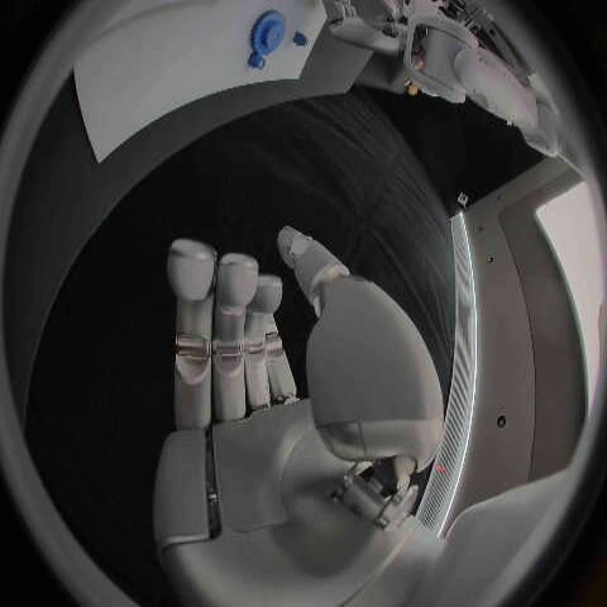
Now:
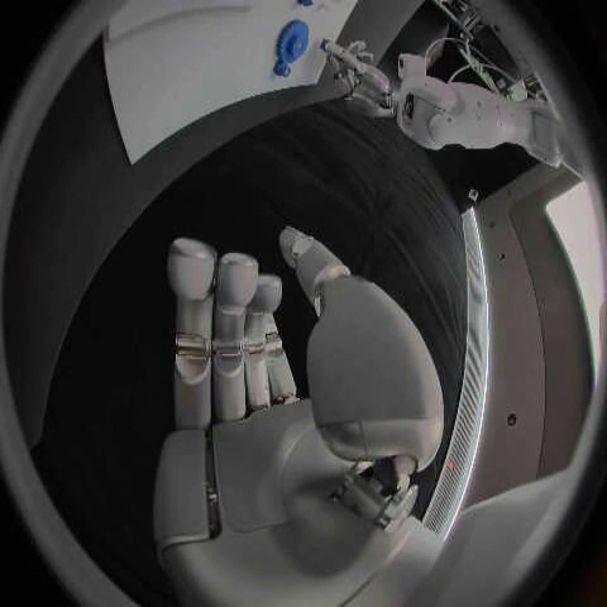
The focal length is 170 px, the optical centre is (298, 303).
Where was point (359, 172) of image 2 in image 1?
[347, 173]
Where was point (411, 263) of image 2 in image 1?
[399, 265]
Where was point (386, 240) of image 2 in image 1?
[373, 242]
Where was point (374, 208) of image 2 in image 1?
[362, 209]
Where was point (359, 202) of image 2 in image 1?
[346, 204]
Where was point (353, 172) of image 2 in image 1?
[341, 173]
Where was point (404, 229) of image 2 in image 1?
[391, 231]
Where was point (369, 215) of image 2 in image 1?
[356, 216]
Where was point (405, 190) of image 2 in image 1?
[393, 192]
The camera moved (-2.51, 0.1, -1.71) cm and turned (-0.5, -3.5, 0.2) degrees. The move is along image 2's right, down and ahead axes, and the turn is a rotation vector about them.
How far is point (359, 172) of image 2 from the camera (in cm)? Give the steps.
In image 1: (347, 173)
Lens distortion: too large to triangulate
Estimated depth ~ 91.3 cm
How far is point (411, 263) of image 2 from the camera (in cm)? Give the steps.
In image 1: (399, 265)
Lens distortion: too large to triangulate
Estimated depth ~ 101.6 cm
